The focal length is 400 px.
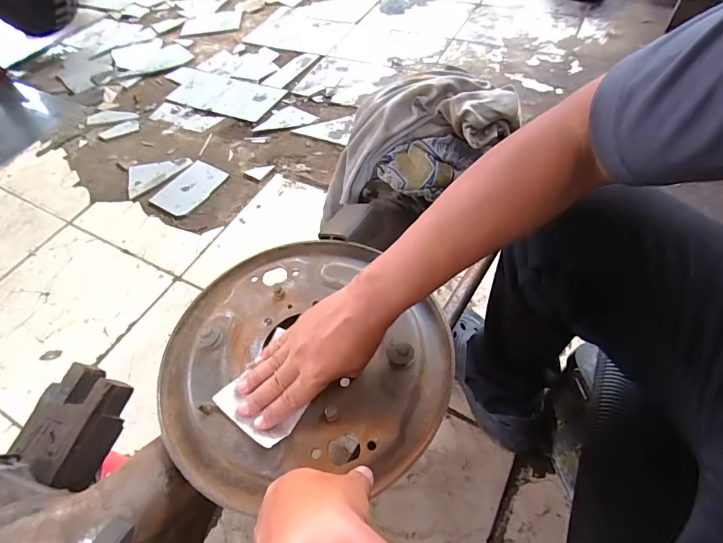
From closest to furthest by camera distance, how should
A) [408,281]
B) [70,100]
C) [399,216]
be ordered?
[408,281]
[399,216]
[70,100]

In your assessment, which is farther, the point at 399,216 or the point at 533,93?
the point at 533,93

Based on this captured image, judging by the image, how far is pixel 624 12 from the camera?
1.242m

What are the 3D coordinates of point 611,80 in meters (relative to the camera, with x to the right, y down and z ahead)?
(0.167, -0.127, 0.274)

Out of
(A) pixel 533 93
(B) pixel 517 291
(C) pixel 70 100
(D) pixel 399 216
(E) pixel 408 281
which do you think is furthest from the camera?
(C) pixel 70 100

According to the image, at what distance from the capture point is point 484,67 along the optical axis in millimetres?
1270

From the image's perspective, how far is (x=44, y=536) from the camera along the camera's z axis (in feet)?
1.011

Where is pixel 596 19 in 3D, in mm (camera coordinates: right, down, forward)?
(710, -760, 1245)

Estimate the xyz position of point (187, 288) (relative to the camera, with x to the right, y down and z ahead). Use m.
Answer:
(-0.398, 0.041, 0.909)

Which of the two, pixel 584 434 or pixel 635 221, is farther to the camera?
pixel 584 434

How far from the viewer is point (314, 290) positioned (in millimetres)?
467

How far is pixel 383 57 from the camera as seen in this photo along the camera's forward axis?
1.362m

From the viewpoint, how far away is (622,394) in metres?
0.497

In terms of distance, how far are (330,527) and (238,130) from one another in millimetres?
1224

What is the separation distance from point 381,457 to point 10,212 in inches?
47.25

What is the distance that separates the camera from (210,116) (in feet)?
4.156

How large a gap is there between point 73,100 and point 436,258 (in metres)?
1.496

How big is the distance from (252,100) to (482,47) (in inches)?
29.90

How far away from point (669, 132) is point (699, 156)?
0.072ft

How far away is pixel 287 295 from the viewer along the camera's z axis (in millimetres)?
467

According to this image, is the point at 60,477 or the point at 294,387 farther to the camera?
the point at 60,477

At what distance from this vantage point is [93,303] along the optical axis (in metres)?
0.882

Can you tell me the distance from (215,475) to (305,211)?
2.488ft
